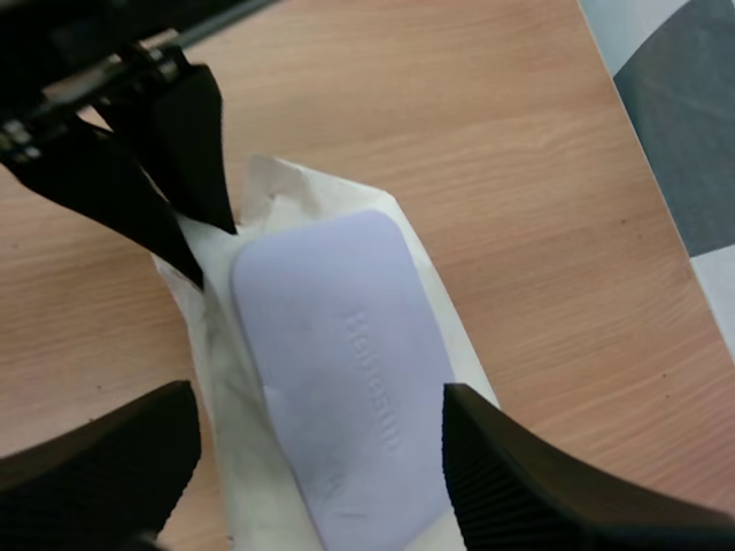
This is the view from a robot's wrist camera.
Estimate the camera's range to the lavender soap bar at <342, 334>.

15.1 centimeters

